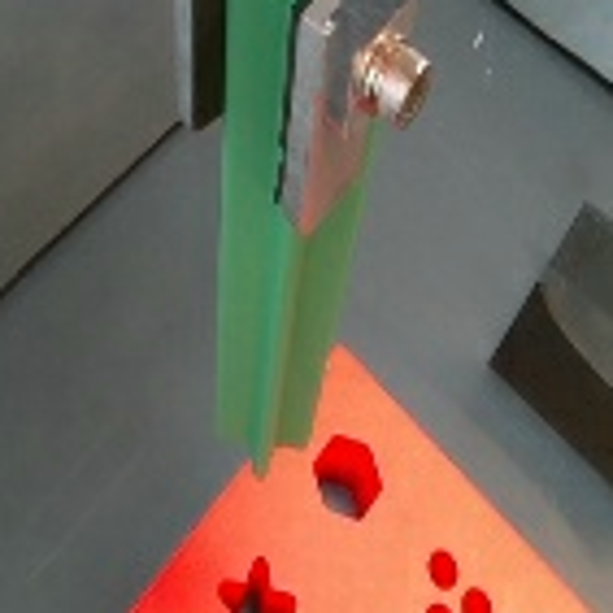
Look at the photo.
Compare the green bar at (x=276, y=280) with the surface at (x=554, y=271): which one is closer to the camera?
the green bar at (x=276, y=280)
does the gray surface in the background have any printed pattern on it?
No, it's mostly plain gray with a few faint light marks.
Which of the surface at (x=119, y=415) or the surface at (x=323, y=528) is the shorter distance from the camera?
the surface at (x=323, y=528)
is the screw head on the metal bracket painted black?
No, it's shiny bare metal with a coppery tint.
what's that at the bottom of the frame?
It's a red-orange block or board with shaped holes cut into it.
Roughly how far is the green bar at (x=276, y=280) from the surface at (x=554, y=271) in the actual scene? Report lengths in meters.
around 0.349 m
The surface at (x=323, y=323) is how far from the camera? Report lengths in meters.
around 0.205 m
